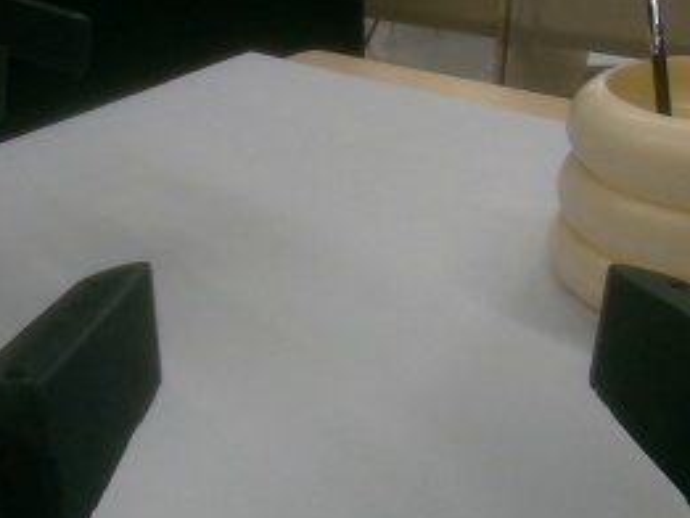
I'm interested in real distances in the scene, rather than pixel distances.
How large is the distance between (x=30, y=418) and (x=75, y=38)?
0.740 ft

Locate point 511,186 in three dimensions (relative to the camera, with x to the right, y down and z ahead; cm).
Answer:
(10.9, -4.8, 38.3)

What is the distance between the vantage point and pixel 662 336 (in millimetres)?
81

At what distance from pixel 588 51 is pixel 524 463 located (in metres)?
1.215

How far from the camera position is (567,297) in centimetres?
29.3

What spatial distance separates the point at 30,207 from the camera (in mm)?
395

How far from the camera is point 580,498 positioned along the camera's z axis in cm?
20.6

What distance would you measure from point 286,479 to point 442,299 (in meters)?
0.123

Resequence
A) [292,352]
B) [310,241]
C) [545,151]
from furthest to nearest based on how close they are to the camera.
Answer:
[545,151]
[310,241]
[292,352]

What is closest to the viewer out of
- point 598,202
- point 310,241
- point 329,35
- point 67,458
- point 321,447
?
point 67,458

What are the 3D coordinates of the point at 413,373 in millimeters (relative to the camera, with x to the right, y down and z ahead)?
(30, 51, 257)

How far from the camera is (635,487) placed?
208 millimetres

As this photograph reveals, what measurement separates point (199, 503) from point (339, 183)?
24.0cm

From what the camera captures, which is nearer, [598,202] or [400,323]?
[598,202]

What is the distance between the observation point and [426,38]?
5.252 feet

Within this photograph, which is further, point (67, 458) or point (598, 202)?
point (598, 202)

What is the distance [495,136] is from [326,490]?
316mm

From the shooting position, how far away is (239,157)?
439 mm

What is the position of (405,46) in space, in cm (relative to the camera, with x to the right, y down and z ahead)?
(17.5, -61.9, 166.8)

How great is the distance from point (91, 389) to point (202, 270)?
258 millimetres

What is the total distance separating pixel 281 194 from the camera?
39.1 cm

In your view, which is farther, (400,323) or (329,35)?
(329,35)

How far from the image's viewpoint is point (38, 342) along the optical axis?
71 mm
